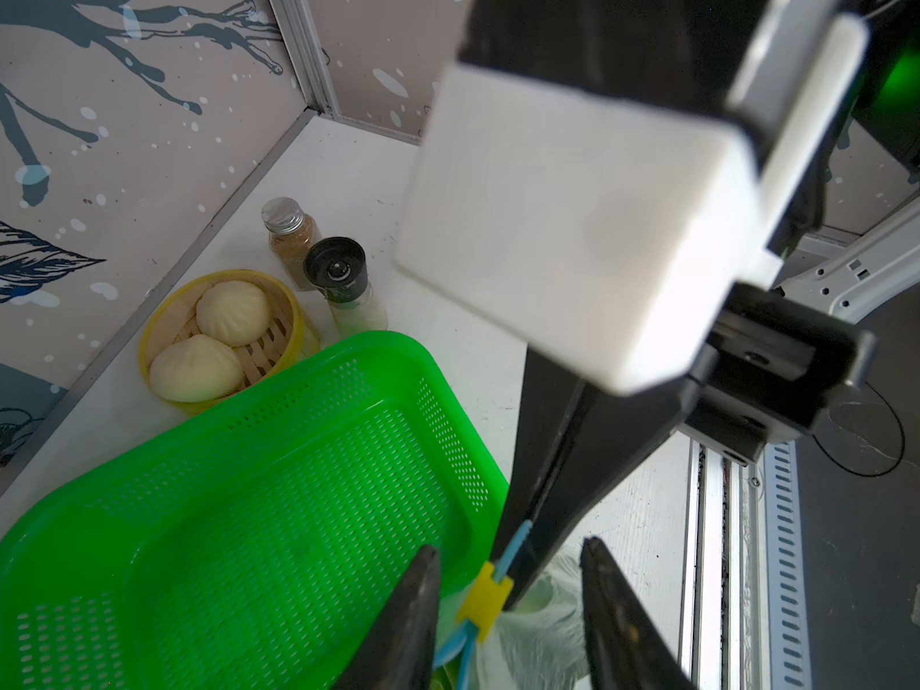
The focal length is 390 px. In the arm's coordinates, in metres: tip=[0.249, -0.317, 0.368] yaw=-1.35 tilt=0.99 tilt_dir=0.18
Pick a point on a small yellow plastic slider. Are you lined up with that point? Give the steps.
Small yellow plastic slider: pixel (487, 599)
Going straight down, the gripper lands at: (503, 558)
Gap right in the picture ≈ -0.004 m
Gap up in the picture ≈ -0.009 m
Picture right, in the arm's axes = (cos(yaw), sin(yaw)) = (cos(-1.35), sin(-1.35)) = (0.219, -0.976)
Picture up, in the arm's axes = (-sin(yaw), cos(yaw)) = (0.976, 0.219)
Move = gap right · picture right + gap up · picture up = -0.004 · (0.219, -0.976) + (-0.009) · (0.976, 0.219) = (-0.010, 0.002) m
Target = tip + move = (0.249, -0.317) + (-0.010, 0.002) = (0.239, -0.315) m
Distance to move = √((-0.010)² + 0.002²) = 0.010 m
Lined up (within 0.02 m)? 0.010 < 0.02, so yes
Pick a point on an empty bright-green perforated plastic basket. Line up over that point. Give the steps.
Empty bright-green perforated plastic basket: pixel (291, 490)
Going straight down, the gripper lands at: (503, 558)
Gap right in the picture ≈ -0.208 m
Gap up in the picture ≈ 0.071 m
Picture right, in the arm's axes = (cos(yaw), sin(yaw)) = (cos(-1.35), sin(-1.35)) = (0.219, -0.976)
Picture up, in the arm's axes = (-sin(yaw), cos(yaw)) = (0.976, 0.219)
Move = gap right · picture right + gap up · picture up = -0.208 · (0.219, -0.976) + 0.071 · (0.976, 0.219) = (0.024, 0.219) m
Target = tip + move = (0.249, -0.317) + (0.024, 0.219) = (0.273, -0.098) m
Distance to move = √(0.024² + 0.219²) = 0.220 m
Lined up before moving (within 0.02 m)? 0.220 ≥ 0.02, so no
